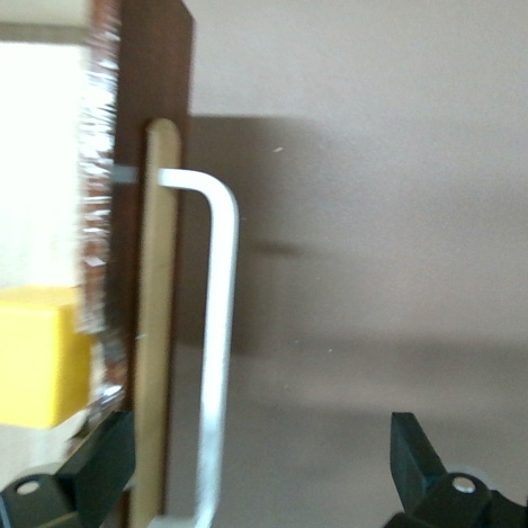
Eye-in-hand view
Considering only the image's vertical axis, the way the white U-shaped bar handle at [224, 207] lies from the block at [14, 358] is up.
For the block at [14, 358] to get to the white U-shaped bar handle at [224, 207], it must be dragged across the image to the right.
